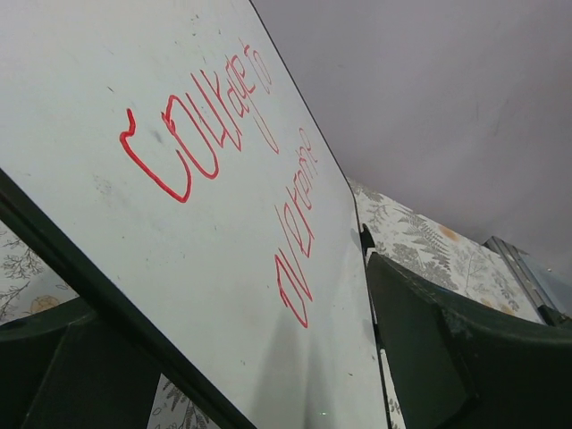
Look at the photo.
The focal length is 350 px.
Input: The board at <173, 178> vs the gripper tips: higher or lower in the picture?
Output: higher
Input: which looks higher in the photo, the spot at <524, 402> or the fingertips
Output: the fingertips
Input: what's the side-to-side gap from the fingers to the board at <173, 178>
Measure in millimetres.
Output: 40 millimetres left
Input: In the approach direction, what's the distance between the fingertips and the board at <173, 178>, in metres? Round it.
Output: 0.02 metres
